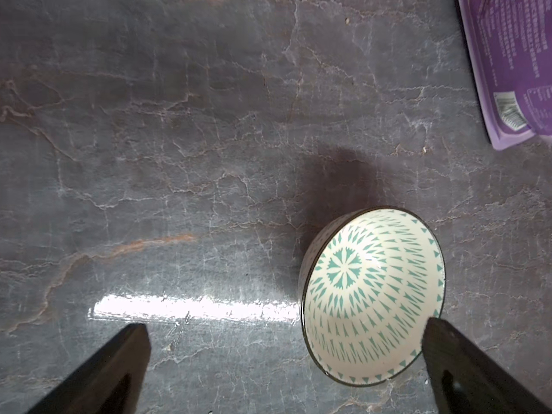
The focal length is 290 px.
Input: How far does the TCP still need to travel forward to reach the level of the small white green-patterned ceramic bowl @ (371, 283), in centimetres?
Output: About 11.9 cm.
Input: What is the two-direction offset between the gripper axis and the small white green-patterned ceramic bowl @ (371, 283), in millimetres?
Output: 73 mm to the right, 104 mm down.
